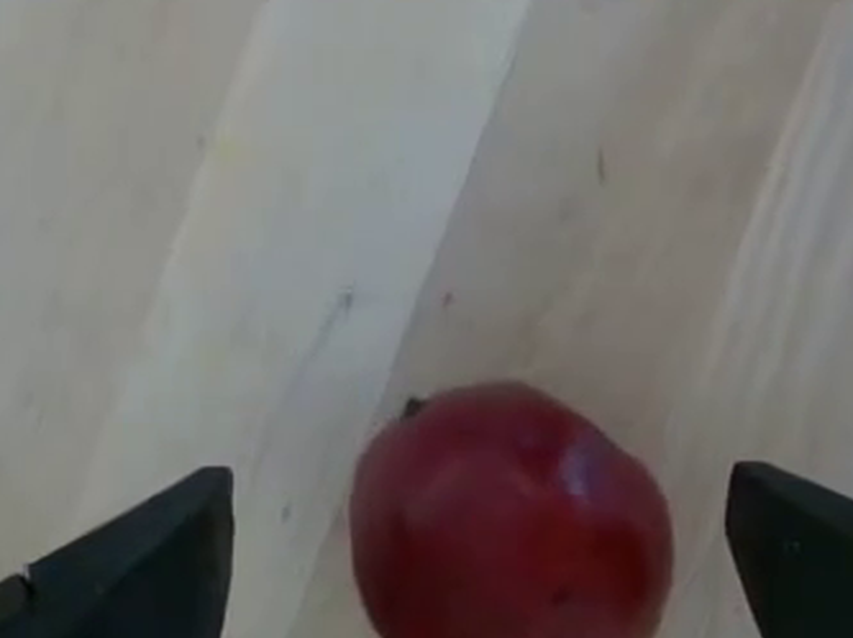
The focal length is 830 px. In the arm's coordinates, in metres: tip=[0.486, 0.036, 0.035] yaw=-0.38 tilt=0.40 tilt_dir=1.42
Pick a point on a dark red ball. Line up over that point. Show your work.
Dark red ball: at (511, 549)
Spot straight below the gripper: (477, 493)
Gap right in the picture ≈ 0.005 m
Gap up in the picture ≈ -0.007 m
Picture right, in the arm's axes = (cos(yaw), sin(yaw)) = (cos(-0.38), sin(-0.38)) = (0.929, -0.371)
Picture up, in the arm's axes = (-sin(yaw), cos(yaw)) = (0.371, 0.929)
Move = gap right × picture right + gap up × picture up = 0.005 × (0.929, -0.371) + (-0.007) × (0.371, 0.929) = (0.002, -0.008) m
Target = tip + move = (0.486, 0.036) + (0.002, -0.008) = (0.488, 0.028) m
Distance to move = √(0.002² + (-0.008)²) = 0.008 m
Already lined up (within 0.02 m)? 0.008 < 0.02, so yes
